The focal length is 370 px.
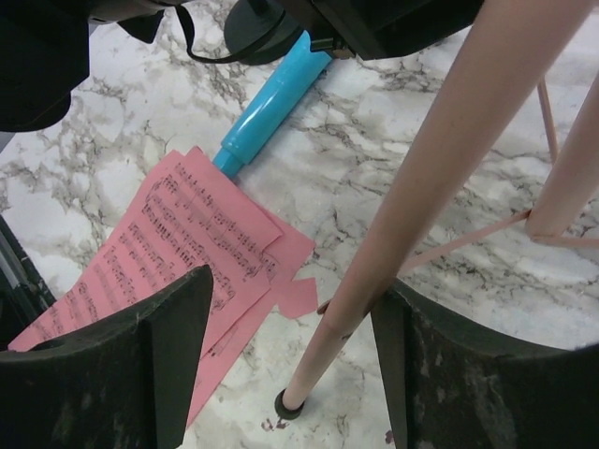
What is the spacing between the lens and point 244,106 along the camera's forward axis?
0.381 m

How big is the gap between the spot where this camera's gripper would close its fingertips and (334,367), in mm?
142

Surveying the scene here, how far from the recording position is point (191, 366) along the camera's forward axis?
0.404 feet

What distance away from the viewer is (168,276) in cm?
34.7

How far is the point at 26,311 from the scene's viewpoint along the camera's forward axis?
1.350ft

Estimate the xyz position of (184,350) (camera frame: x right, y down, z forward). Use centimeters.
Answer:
(-3.7, 3.9, 11.6)

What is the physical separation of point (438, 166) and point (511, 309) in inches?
7.88

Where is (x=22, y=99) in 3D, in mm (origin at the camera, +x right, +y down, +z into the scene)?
(-122, -56, 159)

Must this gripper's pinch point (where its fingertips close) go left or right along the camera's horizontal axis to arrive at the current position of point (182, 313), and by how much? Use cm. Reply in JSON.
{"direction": "left", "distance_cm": 3.2}

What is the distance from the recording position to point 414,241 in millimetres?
90

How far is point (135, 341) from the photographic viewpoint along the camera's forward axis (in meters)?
0.083

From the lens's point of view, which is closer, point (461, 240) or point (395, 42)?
point (395, 42)

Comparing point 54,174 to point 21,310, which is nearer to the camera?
point 21,310

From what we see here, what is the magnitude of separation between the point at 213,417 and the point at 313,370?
0.159 meters

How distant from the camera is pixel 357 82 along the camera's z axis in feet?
1.098

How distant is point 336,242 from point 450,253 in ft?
0.279

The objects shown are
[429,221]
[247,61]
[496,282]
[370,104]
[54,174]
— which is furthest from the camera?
[54,174]

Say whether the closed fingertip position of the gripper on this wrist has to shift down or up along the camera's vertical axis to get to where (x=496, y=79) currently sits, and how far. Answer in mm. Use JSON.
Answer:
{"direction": "up", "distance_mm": 44}

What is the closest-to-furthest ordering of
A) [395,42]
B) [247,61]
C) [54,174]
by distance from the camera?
[395,42] < [247,61] < [54,174]

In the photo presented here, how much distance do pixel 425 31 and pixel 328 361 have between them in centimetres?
13.7

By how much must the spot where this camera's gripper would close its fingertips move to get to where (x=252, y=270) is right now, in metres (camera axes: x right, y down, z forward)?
(-0.037, 0.018, 0.163)

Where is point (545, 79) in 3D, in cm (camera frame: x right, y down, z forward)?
(18.1, -11.0, 27.0)

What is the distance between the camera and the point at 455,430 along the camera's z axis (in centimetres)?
6.8

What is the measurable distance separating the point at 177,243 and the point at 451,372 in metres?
0.319

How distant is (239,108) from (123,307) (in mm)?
230

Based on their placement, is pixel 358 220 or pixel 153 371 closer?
pixel 153 371

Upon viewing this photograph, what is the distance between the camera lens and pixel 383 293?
117 mm
